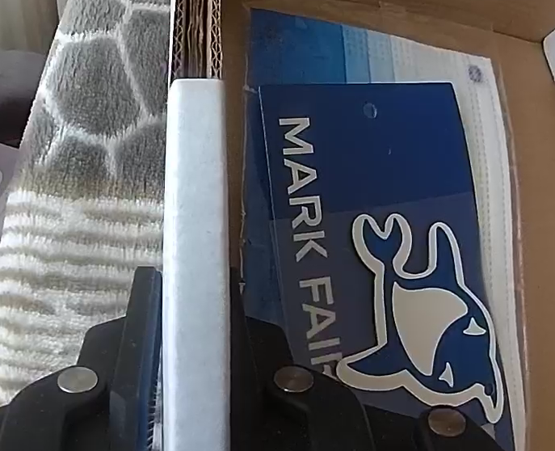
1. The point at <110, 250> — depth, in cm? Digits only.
13.0
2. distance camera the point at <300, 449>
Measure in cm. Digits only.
7.3
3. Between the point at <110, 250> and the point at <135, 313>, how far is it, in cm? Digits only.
4.2
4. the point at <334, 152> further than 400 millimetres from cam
no
